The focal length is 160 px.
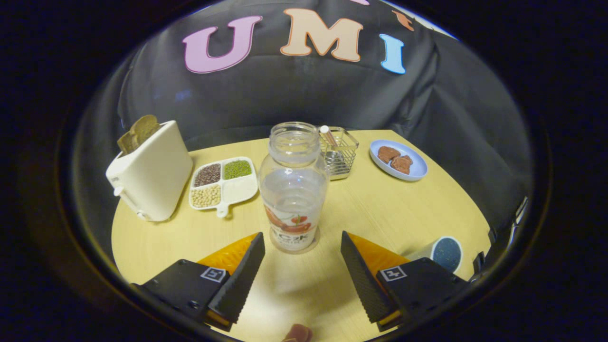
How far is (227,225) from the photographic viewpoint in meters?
0.236

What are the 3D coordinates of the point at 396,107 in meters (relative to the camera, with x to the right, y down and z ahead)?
(0.475, -0.431, 0.658)

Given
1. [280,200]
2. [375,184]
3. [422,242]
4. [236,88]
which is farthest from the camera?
[236,88]

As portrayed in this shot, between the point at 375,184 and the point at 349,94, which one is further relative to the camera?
the point at 349,94

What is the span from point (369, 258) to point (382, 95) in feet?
2.630

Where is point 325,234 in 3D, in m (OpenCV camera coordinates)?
(0.029, 0.112, 0.245)

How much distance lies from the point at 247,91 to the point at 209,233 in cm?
52.6

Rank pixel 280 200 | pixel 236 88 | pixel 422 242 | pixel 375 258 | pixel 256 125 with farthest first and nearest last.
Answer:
pixel 256 125
pixel 236 88
pixel 422 242
pixel 280 200
pixel 375 258

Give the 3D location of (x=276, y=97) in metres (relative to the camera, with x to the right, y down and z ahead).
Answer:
(-0.118, -0.342, 0.501)

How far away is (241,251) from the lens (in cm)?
10.1

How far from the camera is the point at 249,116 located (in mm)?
521

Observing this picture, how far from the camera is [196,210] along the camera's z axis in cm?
24.8

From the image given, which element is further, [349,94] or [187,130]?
[349,94]

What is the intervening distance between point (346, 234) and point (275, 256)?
5.24 inches

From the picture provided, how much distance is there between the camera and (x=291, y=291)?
0.509 ft

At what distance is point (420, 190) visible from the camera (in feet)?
1.133

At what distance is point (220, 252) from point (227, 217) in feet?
0.568

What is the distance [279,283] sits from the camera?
0.166 m

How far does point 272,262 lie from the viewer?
0.638 feet

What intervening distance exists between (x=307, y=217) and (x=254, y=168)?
217mm

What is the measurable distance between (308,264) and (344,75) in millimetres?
716

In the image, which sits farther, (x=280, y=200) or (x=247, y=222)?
(x=247, y=222)

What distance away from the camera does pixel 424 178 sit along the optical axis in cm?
38.7
